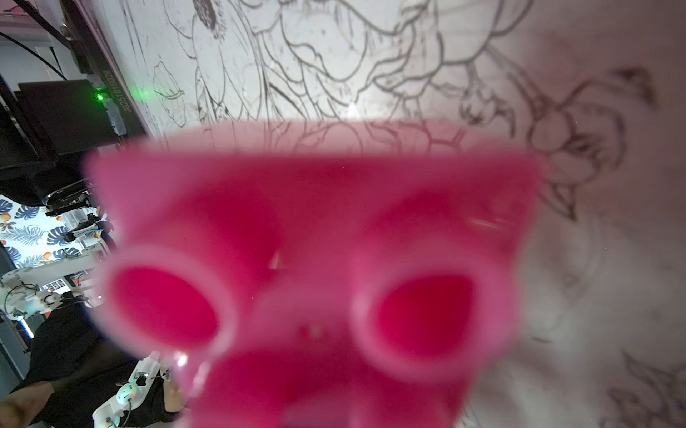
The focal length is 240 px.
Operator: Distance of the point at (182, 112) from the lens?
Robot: 0.165 m
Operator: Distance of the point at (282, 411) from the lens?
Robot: 0.068 m
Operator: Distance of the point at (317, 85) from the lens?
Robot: 0.080 m
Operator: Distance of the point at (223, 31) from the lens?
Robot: 0.102 m
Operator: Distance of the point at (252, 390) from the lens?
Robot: 0.060 m
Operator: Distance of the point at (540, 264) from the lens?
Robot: 0.056 m
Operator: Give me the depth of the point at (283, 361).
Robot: 0.076 m
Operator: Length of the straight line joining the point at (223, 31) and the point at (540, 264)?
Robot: 0.134 m
